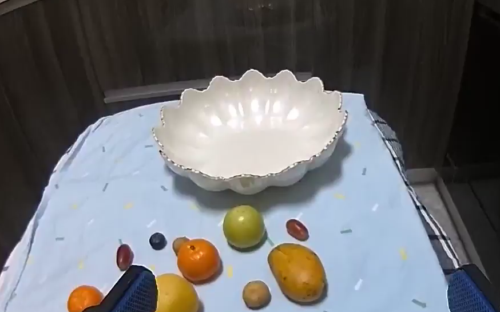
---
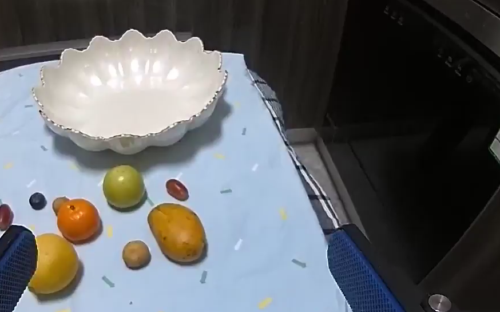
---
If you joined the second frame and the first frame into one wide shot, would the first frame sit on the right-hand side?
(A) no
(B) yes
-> A
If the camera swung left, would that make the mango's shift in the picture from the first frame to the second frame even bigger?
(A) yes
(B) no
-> B
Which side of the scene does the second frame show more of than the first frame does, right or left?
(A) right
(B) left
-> A
